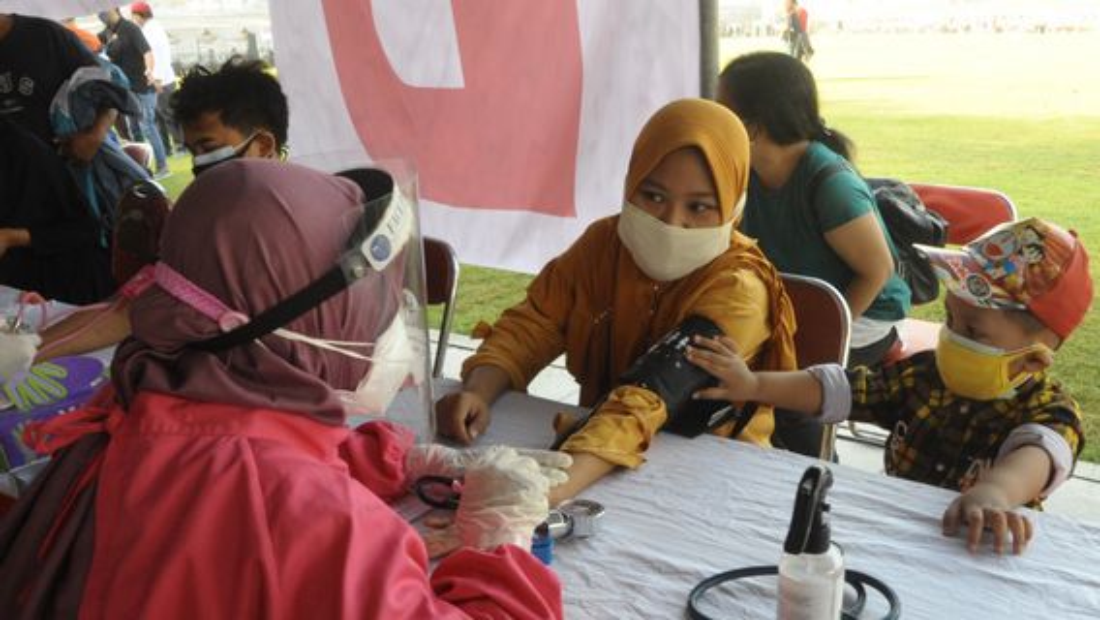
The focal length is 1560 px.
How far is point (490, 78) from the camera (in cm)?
316.5
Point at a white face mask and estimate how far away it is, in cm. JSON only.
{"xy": [382, 367], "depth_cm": 152.1}
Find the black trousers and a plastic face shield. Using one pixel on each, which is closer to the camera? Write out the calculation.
Black trousers: pixel (810, 427), depth ≈ 237.2 cm
Plastic face shield: pixel (401, 279), depth ≈ 155.7 cm
Comparison: 155.7 < 237.2
Closer to the camera: plastic face shield
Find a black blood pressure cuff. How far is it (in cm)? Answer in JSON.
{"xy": [676, 386], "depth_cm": 194.9}
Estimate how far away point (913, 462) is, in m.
2.066
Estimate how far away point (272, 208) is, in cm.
139.3
